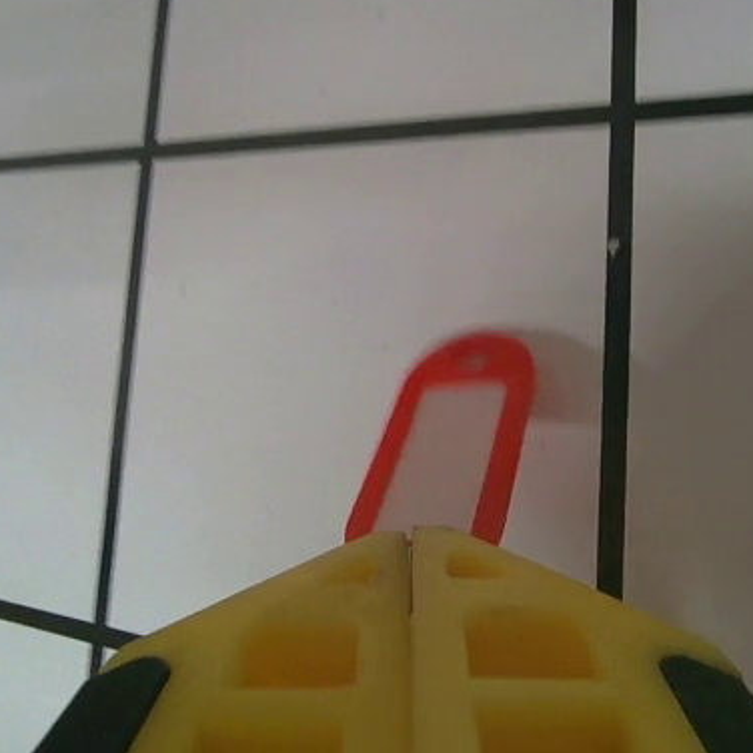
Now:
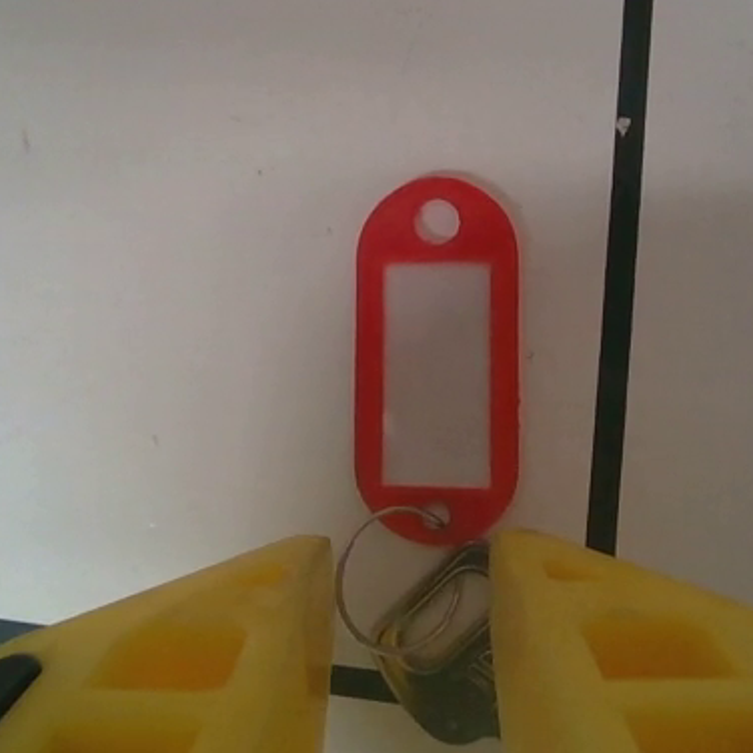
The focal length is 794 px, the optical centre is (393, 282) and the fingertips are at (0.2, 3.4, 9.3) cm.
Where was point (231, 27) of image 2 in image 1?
[316, 196]
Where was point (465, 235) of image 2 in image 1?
[489, 365]
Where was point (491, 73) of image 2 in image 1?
[505, 214]
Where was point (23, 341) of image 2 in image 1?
[185, 438]
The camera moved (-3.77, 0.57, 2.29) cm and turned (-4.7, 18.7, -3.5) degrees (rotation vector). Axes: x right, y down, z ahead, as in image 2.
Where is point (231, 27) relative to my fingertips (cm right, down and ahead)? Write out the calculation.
In image 1: (316, 196)
Lens distortion: small
With the camera's turn undone = (316, 196) rotated by (4.7, -18.7, 3.5) degrees = (41, 104)
Disparity in x = 41 − 231 = -190 px
Pixels from centre = 41 − 393 = -352 px
Depth = (focal length × move right − pixels from centre × move ahead) / disparity = (794 × (-3.77) − (-352) × 2.29) / (-190) = (-2993.38 − (-806.08)) / (-190) = -2187.3 / (-190) = 11.5 cm
Right of the camera = (x − centre x) × depth / focal length = (231 − 393) × 11.5 / 794 = -2.3 cm
Down from the camera = (y − centre y) × depth / focal length = (27 − 282) × 11.5 / 794 = -3.7 cm
From the fingertips = (right, down, depth) − fingertips = (-2.3, -3.7, 11.5) − (0.2, 3.4, 9.3) = (-2.5, -7.1, 2.2) cm
Between the fingers? no
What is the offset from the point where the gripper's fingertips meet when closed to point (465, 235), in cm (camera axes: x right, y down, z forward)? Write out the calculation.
In image 1: (489, 365)
Lens distortion: small
With the camera's turn undone = (489, 365) rotated by (4.7, -18.7, 3.5) degrees = (224, 297)
Disparity in x = 224 − 465 = -241 px
Pixels from centre = 224 − 393 = -169 px
Depth = (focal length × move right − pixels from centre × move ahead) / disparity = (794 × (-3.77) − (-169) × 2.29) / (-241) = (-2993.38 − (-387.01)) / (-241) = -2606.37 / (-241) = 10.8 cm
Right of the camera = (x − centre x) × depth / focal length = (465 − 393) × 10.8 / 794 = 1.0 cm
Down from the camera = (y − centre y) × depth / focal length = (235 − 282) × 10.8 / 794 = -0.6 cm
From the fingertips = (right, down, depth) − fingertips = (1.0, -0.6, 10.8) − (0.2, 3.4, 9.3) = (0.8, -4.0, 1.5) cm
Between the fingers? no
